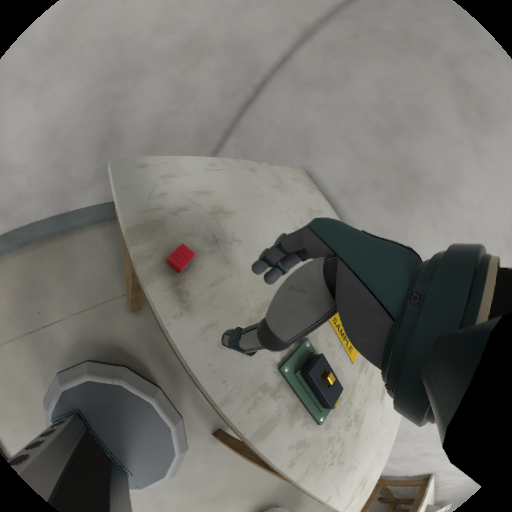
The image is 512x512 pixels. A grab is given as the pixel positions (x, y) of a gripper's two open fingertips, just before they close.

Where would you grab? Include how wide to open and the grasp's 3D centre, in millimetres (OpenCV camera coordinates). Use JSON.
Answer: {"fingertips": [[166, 247], [193, 272]], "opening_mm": 45, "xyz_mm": [-91, 5, 221]}

